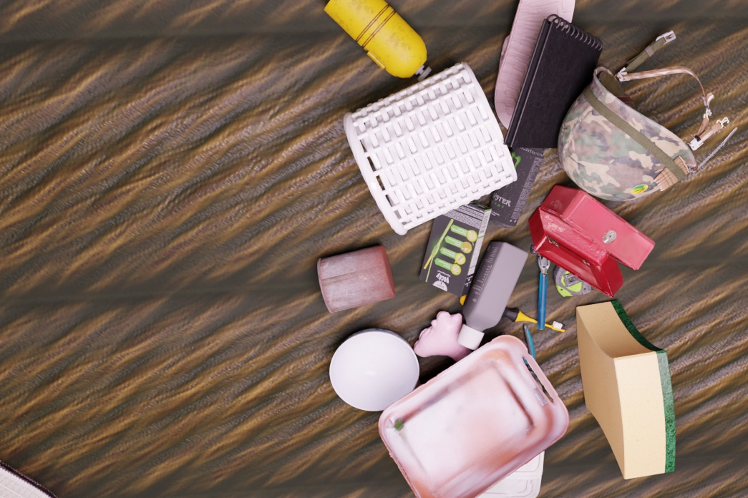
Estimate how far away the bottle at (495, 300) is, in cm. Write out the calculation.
Edge pixels: (511, 244), (466, 348)
Real size ≈ 18.0 cm
Size in pixels = √((511 − 466)² + (348 − 244)²) = 113 px
Focal length ≈ 660 px
Distance from the camera = focal length × real size / size in pixels = 660 × 18.0 / 113 = 105.1 cm
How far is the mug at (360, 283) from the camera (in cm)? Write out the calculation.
Edge pixels: (319, 288), (391, 271)
Real size ≈ 11.8 cm
Size in pixels = √((391 − 319)² + (288 − 271)²) = 74 px
Distance from the camera = focal length × real size / size in pixels = 660 × 11.8 / 74 = 105.2 cm
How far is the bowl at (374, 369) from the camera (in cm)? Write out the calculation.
Edge pixels: (328, 370), (419, 369)
Real size ≈ 15.2 cm
Size in pixels = √((419 − 328)² + (370 − 369)²) = 91 px
Distance from the camera = focal length × real size / size in pixels = 660 × 15.2 / 91 = 110.2 cm
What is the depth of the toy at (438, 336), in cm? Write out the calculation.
Edge pixels: (414, 351), (471, 351)
Real size ≈ 9.6 cm
Size in pixels = 471 − 414 = 57 px
Distance from the camera = focal length × real size / size in pixels = 660 × 9.6 / 57 = 111.2 cm
